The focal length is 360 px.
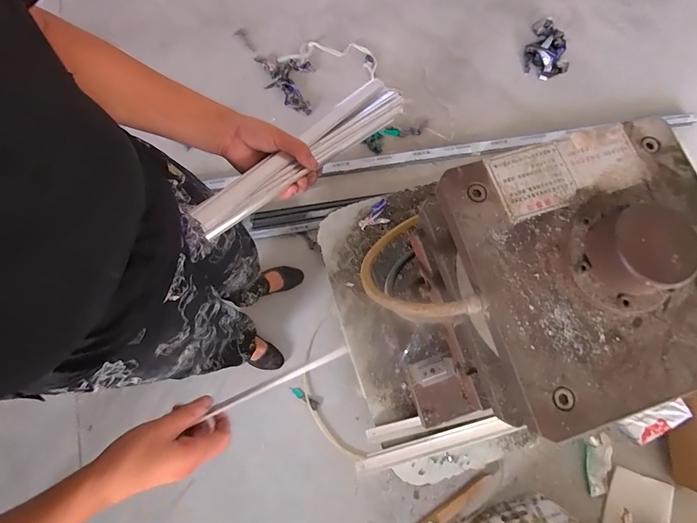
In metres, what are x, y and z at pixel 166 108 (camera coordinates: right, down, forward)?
(-0.208, -0.175, 0.416)

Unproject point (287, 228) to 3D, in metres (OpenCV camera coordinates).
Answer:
(-0.243, -0.131, 1.446)

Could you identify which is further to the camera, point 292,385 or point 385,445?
point 292,385

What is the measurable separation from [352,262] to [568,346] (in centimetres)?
33.5

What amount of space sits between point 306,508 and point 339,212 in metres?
1.16

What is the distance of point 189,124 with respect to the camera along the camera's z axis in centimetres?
42.8

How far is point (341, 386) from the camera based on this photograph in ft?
4.46

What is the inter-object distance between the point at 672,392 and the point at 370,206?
1.386 feet

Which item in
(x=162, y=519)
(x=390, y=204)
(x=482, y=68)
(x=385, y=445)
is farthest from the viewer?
(x=482, y=68)

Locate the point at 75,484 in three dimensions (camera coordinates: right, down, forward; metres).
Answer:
(-0.242, 0.197, 0.321)

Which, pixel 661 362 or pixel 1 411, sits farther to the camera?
pixel 1 411

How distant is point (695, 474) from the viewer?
4.002 ft

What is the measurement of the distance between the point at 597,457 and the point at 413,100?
1634mm

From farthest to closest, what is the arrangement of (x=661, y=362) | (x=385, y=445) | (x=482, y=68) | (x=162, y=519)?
(x=482, y=68), (x=162, y=519), (x=385, y=445), (x=661, y=362)

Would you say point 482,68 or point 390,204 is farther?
point 482,68

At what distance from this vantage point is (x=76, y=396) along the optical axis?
130.8cm

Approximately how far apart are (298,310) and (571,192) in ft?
4.08

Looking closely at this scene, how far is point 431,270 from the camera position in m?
0.38

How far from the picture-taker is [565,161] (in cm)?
31.5

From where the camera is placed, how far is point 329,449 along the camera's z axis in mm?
1300

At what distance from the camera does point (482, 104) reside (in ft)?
5.63

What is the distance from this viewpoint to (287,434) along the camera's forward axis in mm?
1304

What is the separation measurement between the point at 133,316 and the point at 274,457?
1072 millimetres
